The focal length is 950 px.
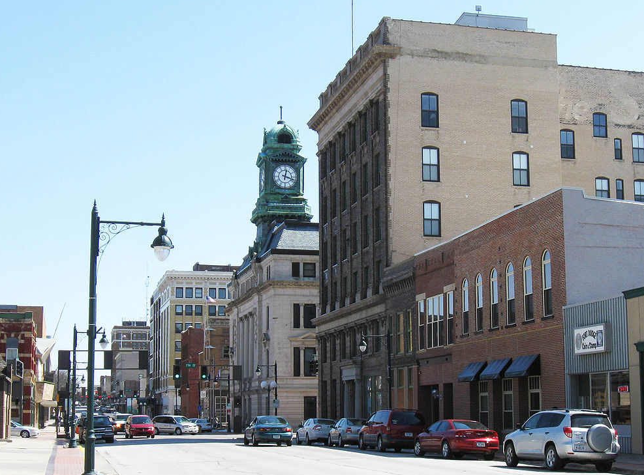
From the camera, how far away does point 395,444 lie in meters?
38.8

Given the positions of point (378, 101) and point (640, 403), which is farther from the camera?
point (378, 101)

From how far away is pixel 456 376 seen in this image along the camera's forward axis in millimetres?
46553

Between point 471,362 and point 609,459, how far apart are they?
19.0 m

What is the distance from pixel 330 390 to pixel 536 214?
125 ft

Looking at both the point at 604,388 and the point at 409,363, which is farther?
the point at 409,363

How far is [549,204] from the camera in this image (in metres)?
37.2

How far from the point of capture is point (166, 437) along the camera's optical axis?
68.9 metres

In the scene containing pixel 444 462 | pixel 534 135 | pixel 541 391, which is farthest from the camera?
pixel 534 135

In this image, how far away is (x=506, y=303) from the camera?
40.9 meters

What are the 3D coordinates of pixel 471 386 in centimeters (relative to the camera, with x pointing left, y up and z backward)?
(-707, -707, -4474)

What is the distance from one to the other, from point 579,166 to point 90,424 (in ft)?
158

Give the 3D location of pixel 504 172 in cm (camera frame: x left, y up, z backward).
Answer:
(-1180, 417, -6114)

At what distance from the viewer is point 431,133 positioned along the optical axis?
6076 cm

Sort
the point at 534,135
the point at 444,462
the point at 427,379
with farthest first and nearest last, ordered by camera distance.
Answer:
1. the point at 534,135
2. the point at 427,379
3. the point at 444,462

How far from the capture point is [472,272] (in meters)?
44.4

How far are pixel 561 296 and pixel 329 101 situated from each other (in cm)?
3887

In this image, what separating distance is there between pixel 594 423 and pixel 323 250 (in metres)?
51.5

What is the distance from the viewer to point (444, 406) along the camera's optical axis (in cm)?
4864

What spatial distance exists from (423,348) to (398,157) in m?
14.1

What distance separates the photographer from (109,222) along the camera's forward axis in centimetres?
2240

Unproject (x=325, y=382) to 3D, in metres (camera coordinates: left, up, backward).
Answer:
(-0.31, -11.50, -74.71)

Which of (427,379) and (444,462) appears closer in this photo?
(444,462)
